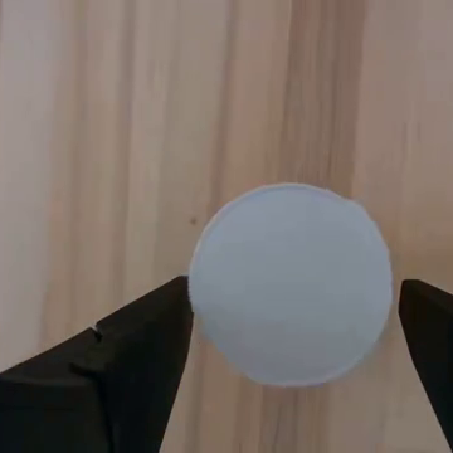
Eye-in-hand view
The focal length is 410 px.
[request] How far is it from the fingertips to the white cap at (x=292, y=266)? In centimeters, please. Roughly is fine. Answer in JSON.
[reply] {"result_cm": 3}
